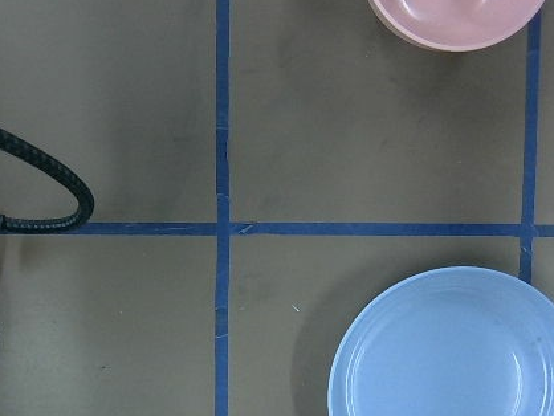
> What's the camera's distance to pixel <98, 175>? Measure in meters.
0.466 meters.
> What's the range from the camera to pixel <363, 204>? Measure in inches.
19.1 inches.
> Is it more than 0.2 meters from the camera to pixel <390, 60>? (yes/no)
Yes.
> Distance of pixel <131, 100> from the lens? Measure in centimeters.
46.8 centimeters.
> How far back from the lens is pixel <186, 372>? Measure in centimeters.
47.4 centimeters.
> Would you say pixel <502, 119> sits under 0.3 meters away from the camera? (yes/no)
No.
